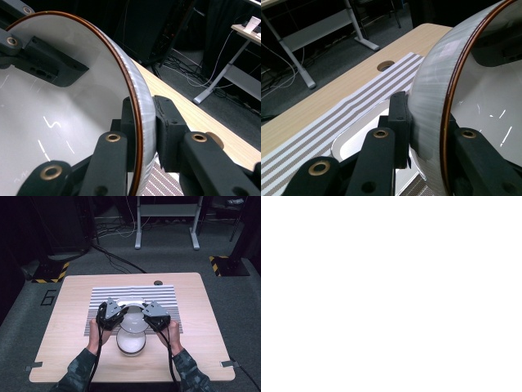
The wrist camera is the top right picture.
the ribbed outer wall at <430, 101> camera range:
2.9 inches
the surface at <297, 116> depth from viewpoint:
16.5 inches
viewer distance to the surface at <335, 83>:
18.9 inches
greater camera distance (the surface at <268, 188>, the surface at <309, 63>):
the surface at <309, 63>
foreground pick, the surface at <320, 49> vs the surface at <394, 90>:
the surface at <394, 90>
